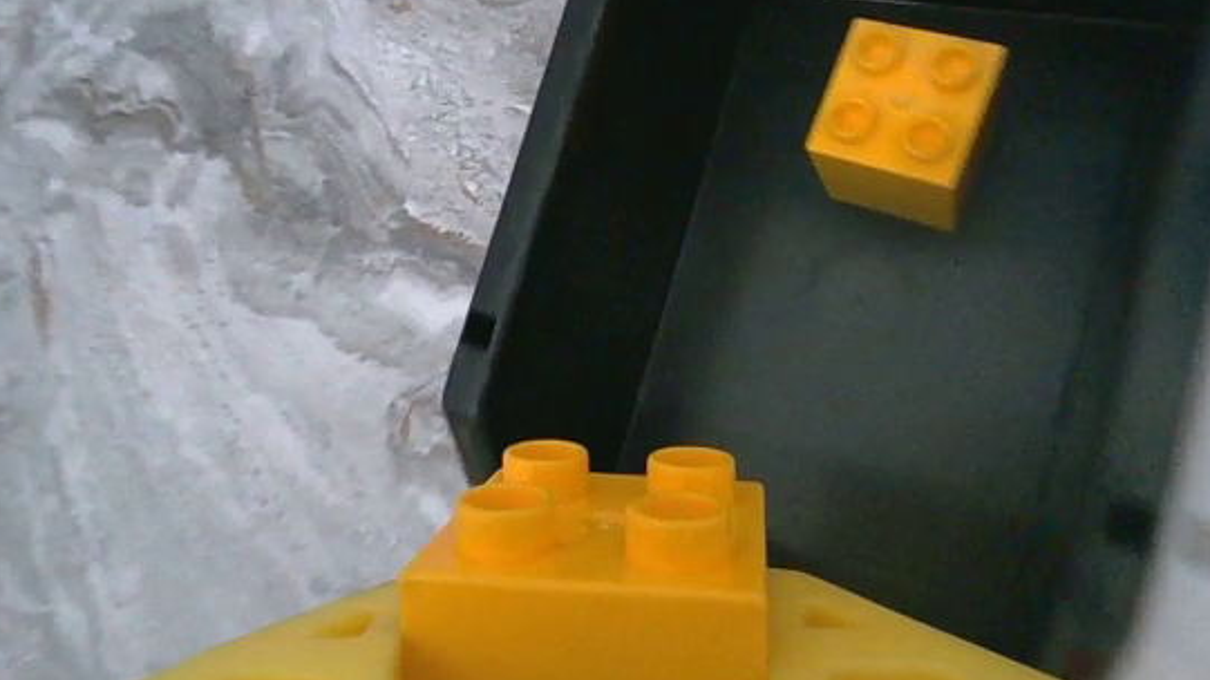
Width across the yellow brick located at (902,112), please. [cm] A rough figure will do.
3 centimetres
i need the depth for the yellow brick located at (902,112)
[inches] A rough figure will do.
7 inches
